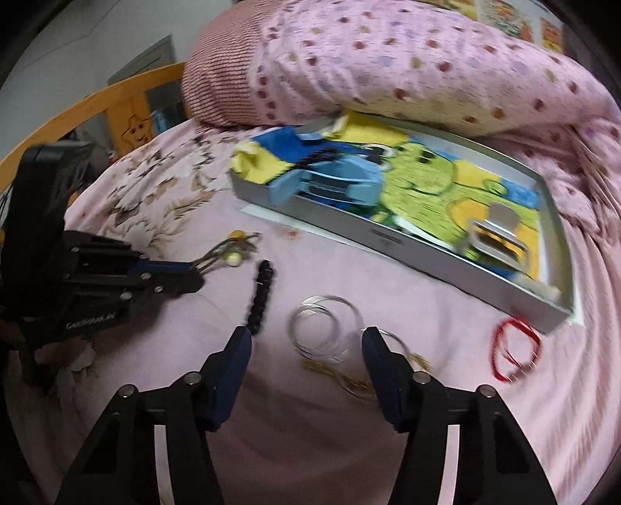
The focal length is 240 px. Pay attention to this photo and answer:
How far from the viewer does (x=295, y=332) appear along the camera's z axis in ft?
0.47

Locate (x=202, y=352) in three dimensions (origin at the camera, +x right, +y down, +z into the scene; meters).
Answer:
(-0.067, 0.053, 0.137)

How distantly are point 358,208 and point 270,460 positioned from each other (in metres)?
0.20

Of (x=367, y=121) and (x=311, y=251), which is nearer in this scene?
(x=311, y=251)

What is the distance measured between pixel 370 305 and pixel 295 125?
0.36m

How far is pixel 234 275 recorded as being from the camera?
0.585 ft

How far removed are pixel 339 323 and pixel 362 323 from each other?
0.01 m

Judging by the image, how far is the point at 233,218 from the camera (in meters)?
0.23

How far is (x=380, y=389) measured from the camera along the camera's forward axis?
3.32 inches

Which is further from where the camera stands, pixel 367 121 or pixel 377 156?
pixel 367 121

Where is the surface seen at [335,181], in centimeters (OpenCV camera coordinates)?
(2.2, -7.0, 17.7)

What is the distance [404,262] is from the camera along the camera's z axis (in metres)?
0.17

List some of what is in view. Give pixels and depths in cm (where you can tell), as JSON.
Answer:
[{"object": "blue watch", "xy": [334, 183], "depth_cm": 17.8}, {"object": "silver rings", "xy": [322, 326]}, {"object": "red bracelet", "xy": [516, 350]}, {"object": "silver clip", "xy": [497, 237], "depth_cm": 13.6}, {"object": "gold chain", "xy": [342, 375]}, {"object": "wooden bed rail", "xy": [97, 105]}]

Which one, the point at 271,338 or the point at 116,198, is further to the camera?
the point at 116,198

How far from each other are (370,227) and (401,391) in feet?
0.39

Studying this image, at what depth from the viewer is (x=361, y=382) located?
120 mm

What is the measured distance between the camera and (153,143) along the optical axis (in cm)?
39.2

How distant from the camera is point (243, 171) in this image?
0.797 ft
